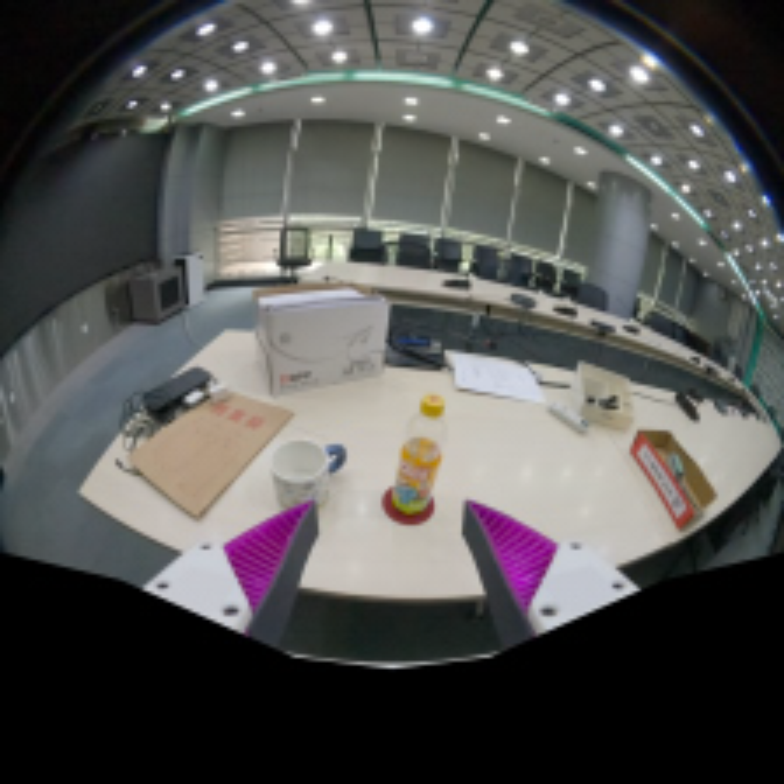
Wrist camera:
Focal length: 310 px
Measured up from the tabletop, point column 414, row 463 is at 12.6cm.
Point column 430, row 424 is 19.0cm above the tabletop.
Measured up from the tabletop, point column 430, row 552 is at 0.0cm.
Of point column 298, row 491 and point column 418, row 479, point column 298, row 491 is lower.
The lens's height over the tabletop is 42.4cm.
